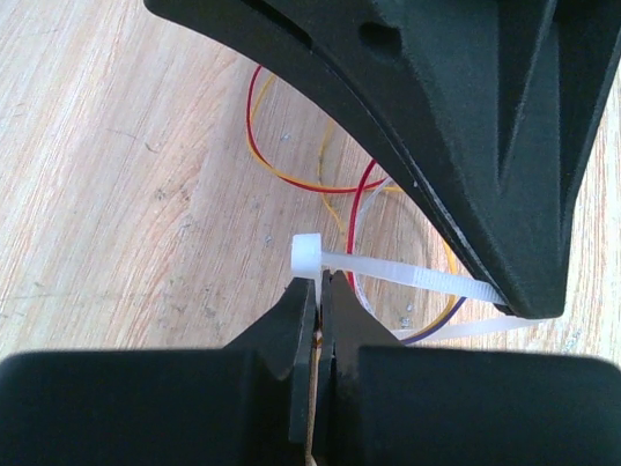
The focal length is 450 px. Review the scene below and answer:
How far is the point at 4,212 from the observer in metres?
0.344

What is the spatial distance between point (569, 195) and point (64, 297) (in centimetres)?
28.9

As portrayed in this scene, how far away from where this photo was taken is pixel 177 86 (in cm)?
33.7

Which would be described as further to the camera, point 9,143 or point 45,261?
point 9,143

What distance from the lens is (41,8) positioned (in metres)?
0.455

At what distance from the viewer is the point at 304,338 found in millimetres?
87

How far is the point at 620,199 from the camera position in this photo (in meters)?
0.200

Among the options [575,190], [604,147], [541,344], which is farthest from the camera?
[604,147]

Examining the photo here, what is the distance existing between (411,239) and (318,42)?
152mm

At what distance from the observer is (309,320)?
0.096m

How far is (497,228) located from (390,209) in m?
0.136

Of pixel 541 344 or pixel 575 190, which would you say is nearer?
pixel 575 190

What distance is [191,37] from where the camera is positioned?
35.6cm

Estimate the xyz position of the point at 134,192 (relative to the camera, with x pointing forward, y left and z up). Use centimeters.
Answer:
(30.7, 11.8, 2.7)

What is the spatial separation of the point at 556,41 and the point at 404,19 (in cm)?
5.6

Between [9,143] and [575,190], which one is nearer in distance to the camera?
[575,190]

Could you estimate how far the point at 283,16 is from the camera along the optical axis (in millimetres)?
93

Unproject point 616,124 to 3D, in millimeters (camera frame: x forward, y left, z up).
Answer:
(214, -149, 53)

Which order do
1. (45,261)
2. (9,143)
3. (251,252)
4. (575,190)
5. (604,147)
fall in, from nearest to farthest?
(575,190) < (604,147) < (251,252) < (45,261) < (9,143)

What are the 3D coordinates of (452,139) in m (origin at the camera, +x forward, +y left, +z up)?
(0.091, -0.029, 0.019)

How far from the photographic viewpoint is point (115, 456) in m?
0.030

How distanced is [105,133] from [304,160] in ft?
0.562

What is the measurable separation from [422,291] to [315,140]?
11.4cm
